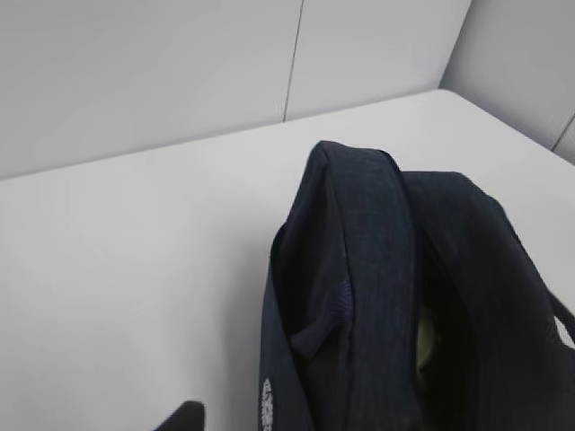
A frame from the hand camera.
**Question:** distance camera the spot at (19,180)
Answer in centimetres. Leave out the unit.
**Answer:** 50.1

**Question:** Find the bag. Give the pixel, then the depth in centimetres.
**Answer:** (359,269), 24.4 cm

